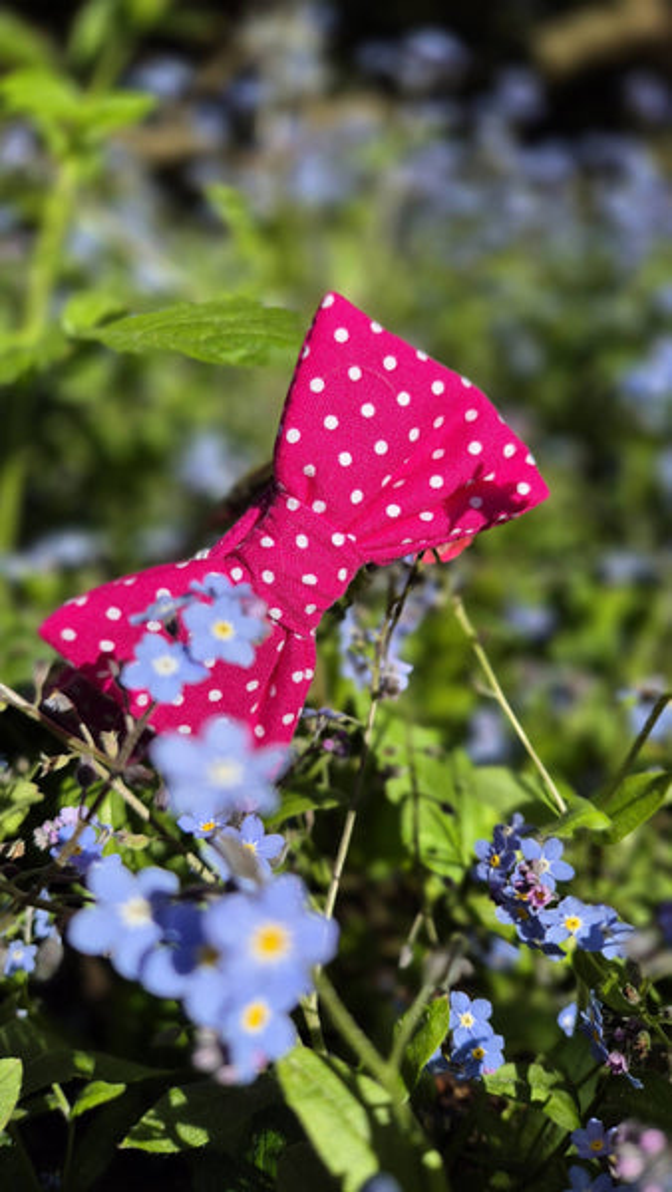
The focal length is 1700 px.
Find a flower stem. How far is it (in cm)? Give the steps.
Location: (505, 704)
Edge pixels: (452, 596), (563, 813)
Size in pixels = √((563 − 452)² + (813 − 596)²) = 244 px
True size ≈ 4.2 cm
Distance from the camera = focal length × true size ÷ size in pixels = 1700 × 4.2 ÷ 244 = 29.3 cm
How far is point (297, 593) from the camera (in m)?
0.292
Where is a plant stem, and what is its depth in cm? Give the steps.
Location: (368, 738)
Edge pixels: (329, 916), (416, 563)
Size in pixels = √((416 − 329)² + (916 − 563)²) = 364 px
True size ≈ 6.4 cm
Distance from the camera = focal length × true size ÷ size in pixels = 1700 × 6.4 ÷ 364 = 29.9 cm
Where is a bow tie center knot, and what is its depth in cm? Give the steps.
Location: (299, 563)
Edge pixels: (285, 493), (311, 630)
Size in pixels = √((311 − 285)² + (630 − 493)²) = 139 px
True size ≈ 2.4 cm
Distance from the camera = focal length × true size ÷ size in pixels = 1700 × 2.4 ÷ 139 = 29.4 cm
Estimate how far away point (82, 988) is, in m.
0.372
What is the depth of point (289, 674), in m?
0.291
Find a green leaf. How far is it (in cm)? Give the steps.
Location: (207, 330)
Edge pixels: (88, 332), (297, 330)
Size in pixels = √((297 − 88)² + (332 − 330)²) = 209 px
True size ≈ 3.9 cm
Distance from the camera = focal length × true size ÷ size in pixels = 1700 × 3.9 ÷ 209 = 31.7 cm
